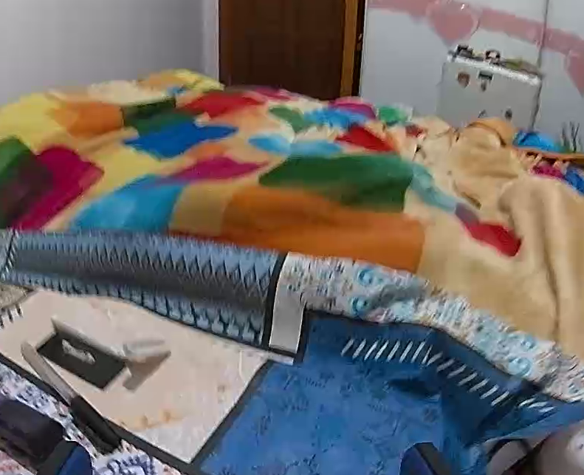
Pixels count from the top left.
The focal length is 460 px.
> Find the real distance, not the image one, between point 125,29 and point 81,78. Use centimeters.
38.2 cm
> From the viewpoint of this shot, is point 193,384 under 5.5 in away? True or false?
false
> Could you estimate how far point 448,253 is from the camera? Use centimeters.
38.3 cm
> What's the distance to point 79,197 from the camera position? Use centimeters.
54.7 cm
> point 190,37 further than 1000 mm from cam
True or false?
true
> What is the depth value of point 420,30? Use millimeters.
1748 mm
